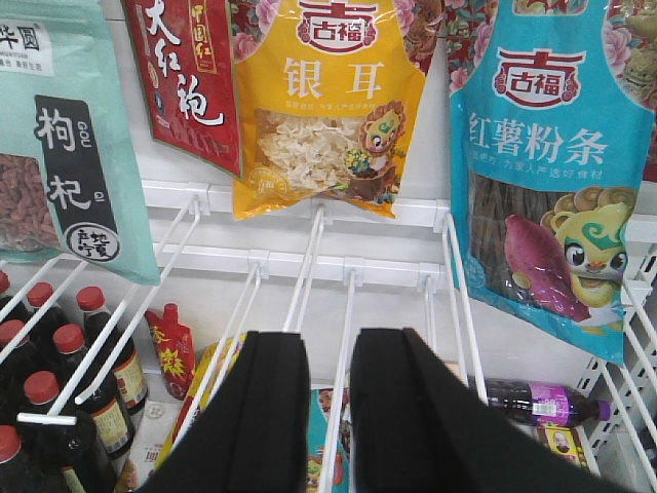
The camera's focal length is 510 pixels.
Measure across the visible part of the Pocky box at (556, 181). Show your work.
Actual size ≈ 17.0 cm
Opposite edges: (453, 181), (640, 181)
Size in the image = 640 - 453 = 187 px
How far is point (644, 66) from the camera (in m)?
0.361
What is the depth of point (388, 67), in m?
0.443
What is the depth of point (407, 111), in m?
0.480
